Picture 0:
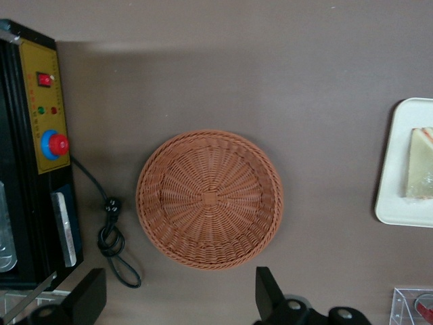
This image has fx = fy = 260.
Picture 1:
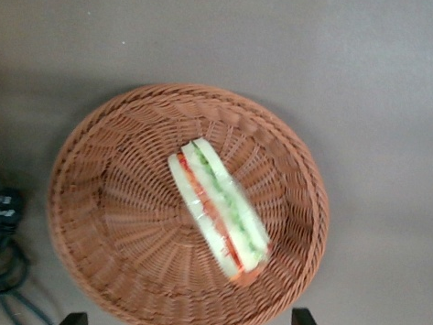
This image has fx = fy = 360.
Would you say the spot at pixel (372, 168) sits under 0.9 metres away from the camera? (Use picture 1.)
Yep.
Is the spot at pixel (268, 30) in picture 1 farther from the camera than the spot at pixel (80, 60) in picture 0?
Nope.
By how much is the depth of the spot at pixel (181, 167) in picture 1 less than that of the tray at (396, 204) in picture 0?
0.201 metres.
